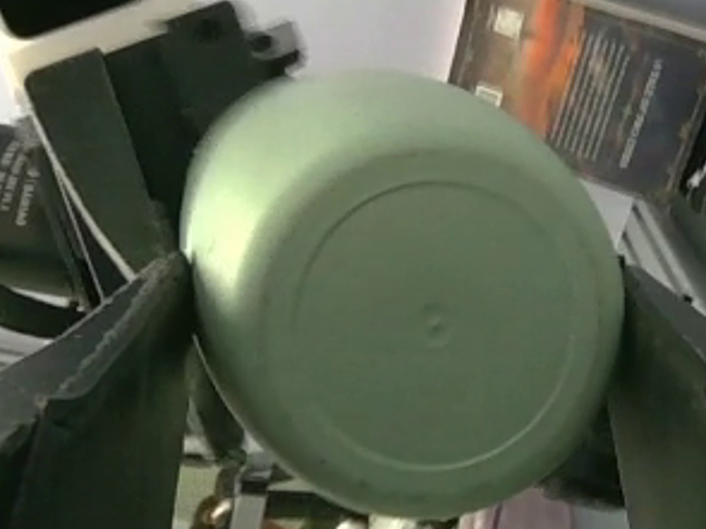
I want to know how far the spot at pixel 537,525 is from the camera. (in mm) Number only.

851

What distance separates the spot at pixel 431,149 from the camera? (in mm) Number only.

121

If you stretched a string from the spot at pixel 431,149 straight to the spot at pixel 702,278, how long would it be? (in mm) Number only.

625

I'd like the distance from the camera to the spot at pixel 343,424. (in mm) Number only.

127

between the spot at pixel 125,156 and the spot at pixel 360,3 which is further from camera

spot at pixel 360,3

